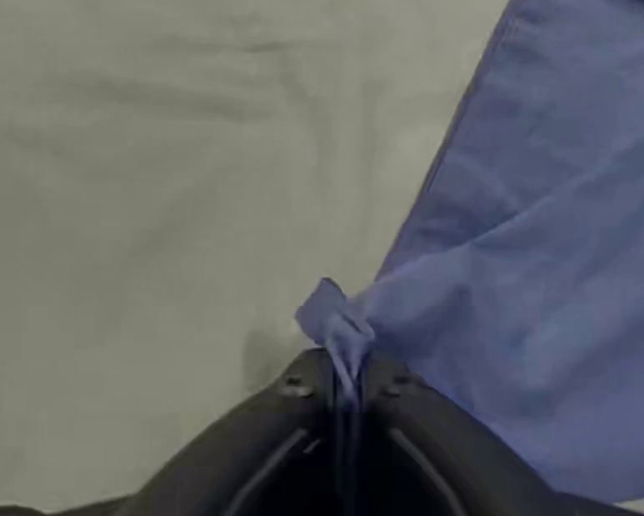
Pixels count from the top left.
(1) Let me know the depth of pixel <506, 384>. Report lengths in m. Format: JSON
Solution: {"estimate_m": 0.150}
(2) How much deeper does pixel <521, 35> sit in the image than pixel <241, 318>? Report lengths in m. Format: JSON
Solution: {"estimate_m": 0.081}
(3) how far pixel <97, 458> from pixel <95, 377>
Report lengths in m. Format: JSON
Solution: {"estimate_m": 0.027}
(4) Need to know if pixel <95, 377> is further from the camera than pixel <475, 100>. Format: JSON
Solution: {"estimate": false}
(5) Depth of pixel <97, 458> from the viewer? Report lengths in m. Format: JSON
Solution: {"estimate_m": 0.131}
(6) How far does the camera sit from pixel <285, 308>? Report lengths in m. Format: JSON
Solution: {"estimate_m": 0.159}
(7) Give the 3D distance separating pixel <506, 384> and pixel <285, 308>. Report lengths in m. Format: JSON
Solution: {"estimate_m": 0.078}
